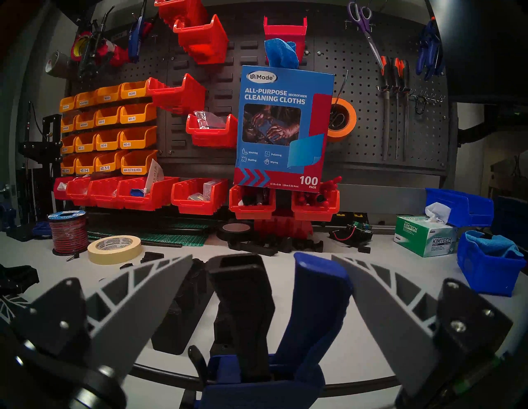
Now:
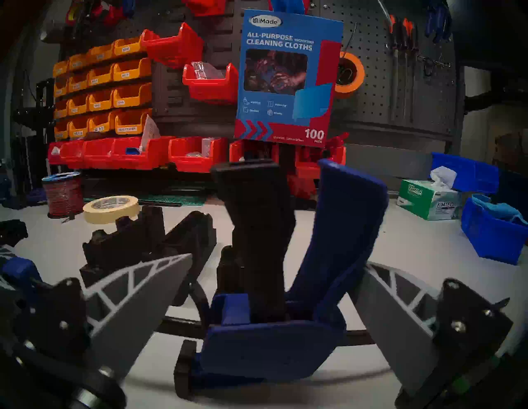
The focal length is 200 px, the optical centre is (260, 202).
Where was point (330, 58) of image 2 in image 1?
[322, 110]
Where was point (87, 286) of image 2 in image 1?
hidden
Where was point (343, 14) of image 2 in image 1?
[336, 59]
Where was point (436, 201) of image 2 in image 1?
[431, 238]
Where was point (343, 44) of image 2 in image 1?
[336, 90]
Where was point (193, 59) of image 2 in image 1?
[196, 108]
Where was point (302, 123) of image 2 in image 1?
[296, 170]
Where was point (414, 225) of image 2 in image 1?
[410, 263]
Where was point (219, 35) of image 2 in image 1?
[220, 83]
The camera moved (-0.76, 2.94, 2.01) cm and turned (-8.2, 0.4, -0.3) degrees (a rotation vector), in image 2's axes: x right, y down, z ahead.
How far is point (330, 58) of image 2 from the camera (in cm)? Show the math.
In image 1: (322, 110)
Lens distortion: too large to triangulate
Estimated depth ~ 32.8 cm
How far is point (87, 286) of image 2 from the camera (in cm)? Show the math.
In image 1: hidden, so can't triangulate
Estimated depth ~ 19.4 cm
